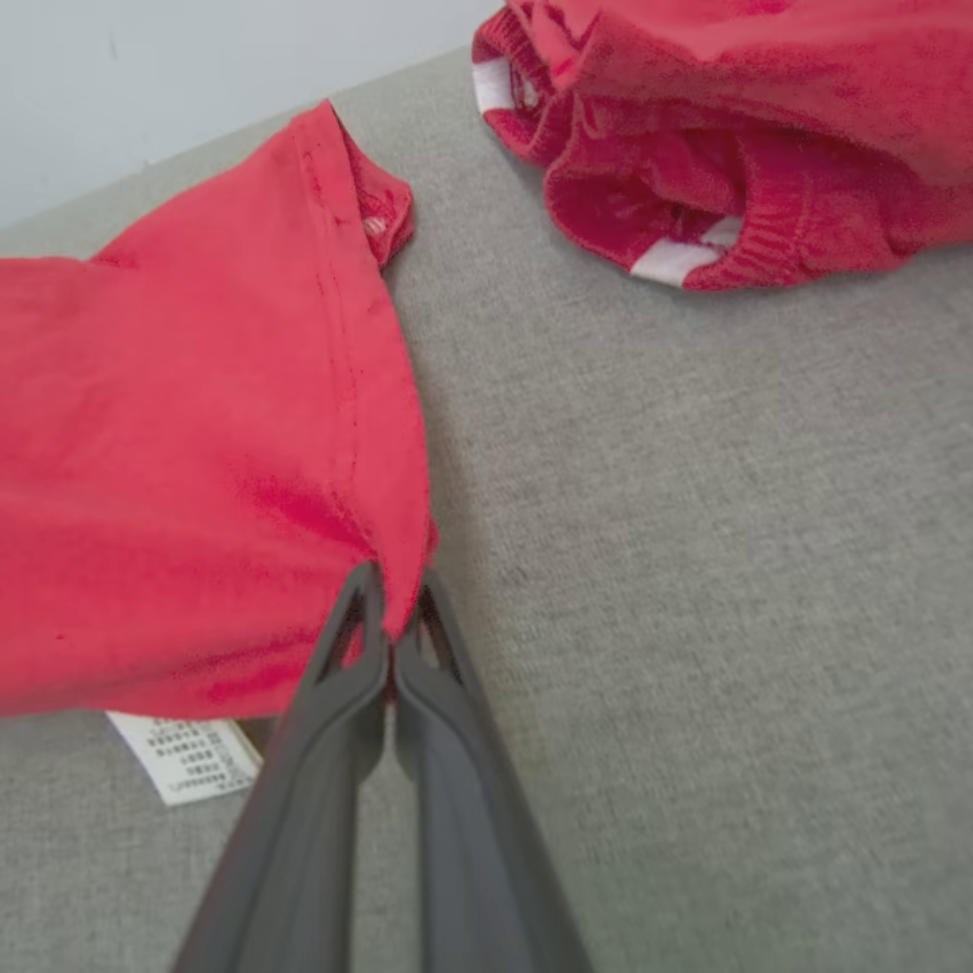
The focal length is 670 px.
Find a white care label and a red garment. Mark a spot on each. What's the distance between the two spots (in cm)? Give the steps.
White care label: at (185, 758), depth: about 13.7 cm
Red garment: at (11, 473), depth: about 17.5 cm
Difference in the image plane: about 8.3 cm
Depth difference = 17.5 - 13.7 = 3.8 cm
Distance = sqrt(difference in the image plane^2 + depth difference^2) = sqrt(8.3^2 + 3.8^2) = 9.1 cm
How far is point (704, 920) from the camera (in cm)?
11.0
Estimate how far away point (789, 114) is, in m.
0.125
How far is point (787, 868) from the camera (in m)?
0.110
